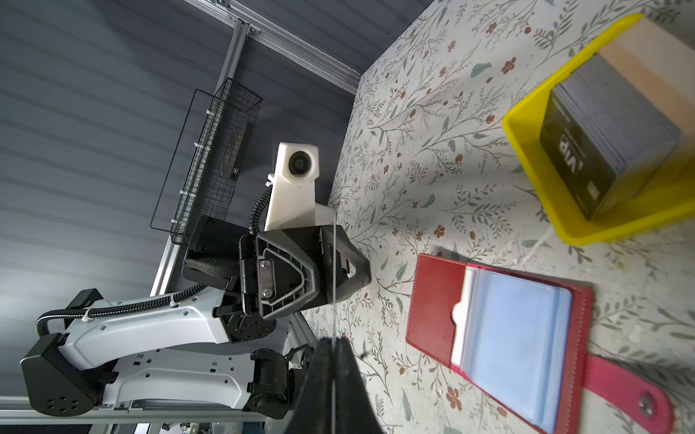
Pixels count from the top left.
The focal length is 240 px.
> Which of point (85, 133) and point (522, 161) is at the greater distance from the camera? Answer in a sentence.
Point (85, 133) lies farther out.
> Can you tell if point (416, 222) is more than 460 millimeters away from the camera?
No
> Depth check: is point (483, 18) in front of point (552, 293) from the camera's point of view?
No
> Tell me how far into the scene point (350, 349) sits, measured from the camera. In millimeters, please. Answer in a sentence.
Its depth is about 86 millimeters.
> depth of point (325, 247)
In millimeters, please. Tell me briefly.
Roughly 211 millimeters.
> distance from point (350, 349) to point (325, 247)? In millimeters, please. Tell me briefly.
Somewhere around 126 millimeters.
